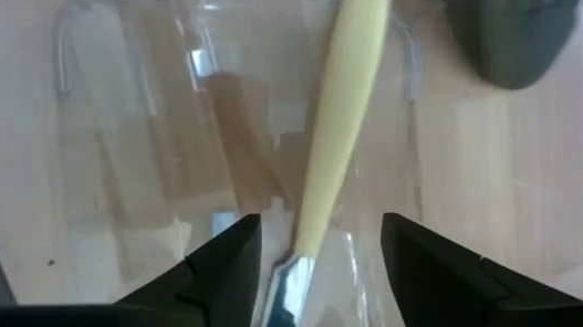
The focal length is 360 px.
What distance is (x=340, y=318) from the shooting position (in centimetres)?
17.1

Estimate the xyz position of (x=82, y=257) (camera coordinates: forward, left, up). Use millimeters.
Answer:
(146, 85, -38)

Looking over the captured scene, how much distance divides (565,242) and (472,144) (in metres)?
0.082

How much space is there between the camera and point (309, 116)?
0.501ft

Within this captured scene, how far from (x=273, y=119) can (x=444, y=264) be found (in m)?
0.096

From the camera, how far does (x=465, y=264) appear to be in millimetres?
70

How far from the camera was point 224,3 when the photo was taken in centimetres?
14.0

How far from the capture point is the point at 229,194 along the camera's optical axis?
152mm

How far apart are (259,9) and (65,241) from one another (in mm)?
120

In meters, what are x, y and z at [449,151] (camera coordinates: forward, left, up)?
(0.168, -0.074, 0.005)

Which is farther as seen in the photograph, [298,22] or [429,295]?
[298,22]

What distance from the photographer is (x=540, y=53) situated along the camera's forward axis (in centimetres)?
15.6

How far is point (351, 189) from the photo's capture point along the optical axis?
162 mm

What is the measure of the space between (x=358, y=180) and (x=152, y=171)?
0.288ft

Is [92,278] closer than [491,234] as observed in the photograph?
Yes

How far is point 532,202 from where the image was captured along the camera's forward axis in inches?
7.10

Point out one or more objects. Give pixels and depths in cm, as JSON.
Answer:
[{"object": "yellow-handled utensil", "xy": [330, 140], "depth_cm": 14.4}]

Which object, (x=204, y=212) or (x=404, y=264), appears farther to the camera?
(x=204, y=212)
